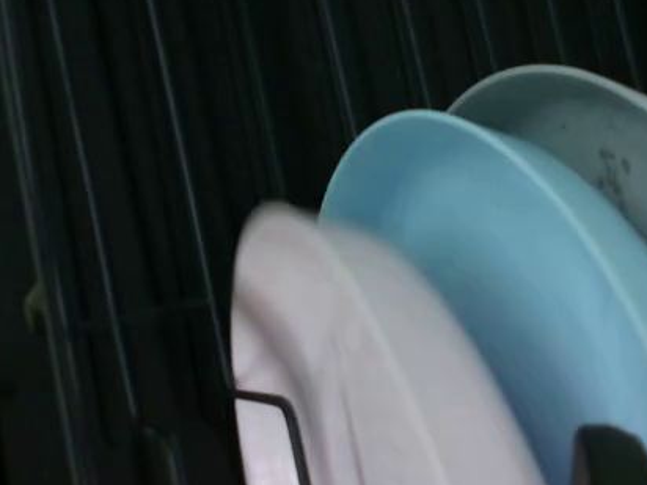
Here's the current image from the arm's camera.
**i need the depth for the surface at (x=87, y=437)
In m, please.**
Estimated at 0.277 m.

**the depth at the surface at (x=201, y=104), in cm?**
Around 30.0 cm.

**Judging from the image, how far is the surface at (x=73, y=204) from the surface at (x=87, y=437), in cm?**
Just about 6.7 cm.

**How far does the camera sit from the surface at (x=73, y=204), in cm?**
Depth: 28.6 cm.

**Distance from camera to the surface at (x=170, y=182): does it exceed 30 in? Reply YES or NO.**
NO.

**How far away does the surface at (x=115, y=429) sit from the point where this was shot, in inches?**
It's roughly 11.0 in from the lens.

